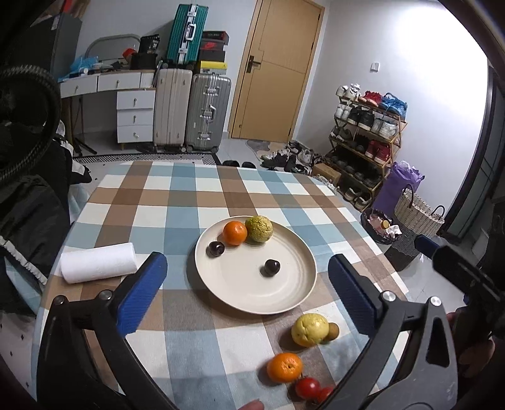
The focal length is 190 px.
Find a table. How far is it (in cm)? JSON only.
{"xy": [176, 201], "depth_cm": 44.8}
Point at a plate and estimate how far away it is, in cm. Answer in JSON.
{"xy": [298, 303], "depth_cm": 25.9}
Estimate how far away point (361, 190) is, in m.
1.651
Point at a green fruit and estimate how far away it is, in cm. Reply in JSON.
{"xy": [258, 229], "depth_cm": 36.5}
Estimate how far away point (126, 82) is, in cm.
128.2
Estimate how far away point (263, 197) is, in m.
0.542
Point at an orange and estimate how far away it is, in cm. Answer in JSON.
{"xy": [235, 232], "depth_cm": 35.3}
